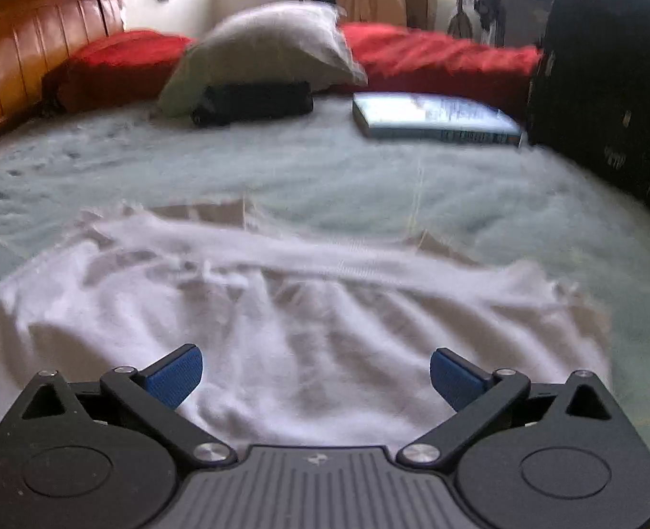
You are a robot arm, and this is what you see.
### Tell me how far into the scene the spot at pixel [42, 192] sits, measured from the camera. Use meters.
About 0.377 meters.

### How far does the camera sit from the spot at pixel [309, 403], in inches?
About 6.3 inches.

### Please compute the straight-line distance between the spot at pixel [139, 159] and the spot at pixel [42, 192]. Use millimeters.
About 155 millimeters.

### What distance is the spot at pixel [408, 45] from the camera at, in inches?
About 30.8 inches.

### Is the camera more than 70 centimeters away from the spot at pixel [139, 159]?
No.

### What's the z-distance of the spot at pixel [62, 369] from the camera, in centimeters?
About 16.0 centimeters.

